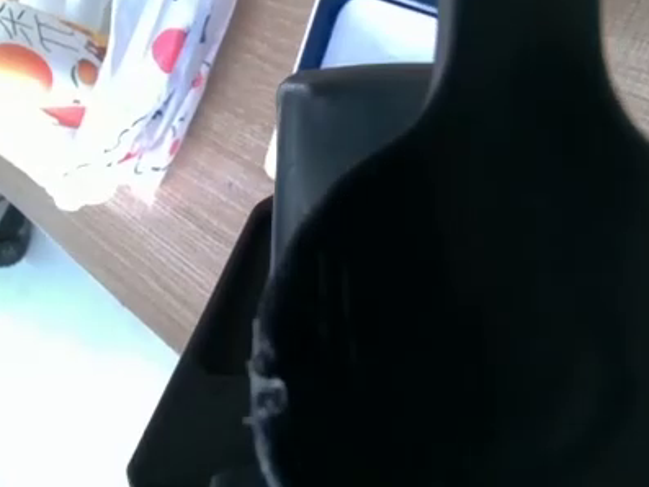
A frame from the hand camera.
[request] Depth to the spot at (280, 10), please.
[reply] The distance between the lens and the spot at (280, 10) is 32.6 cm.
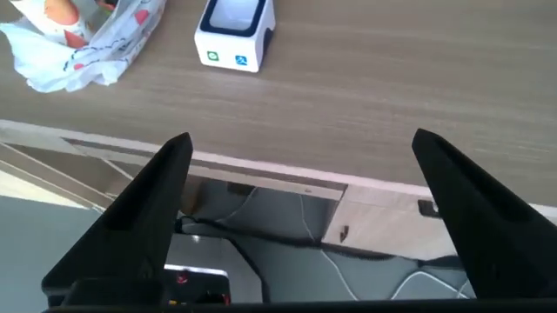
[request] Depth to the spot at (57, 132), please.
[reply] The distance between the lens and the spot at (57, 132) is 42.8 cm.
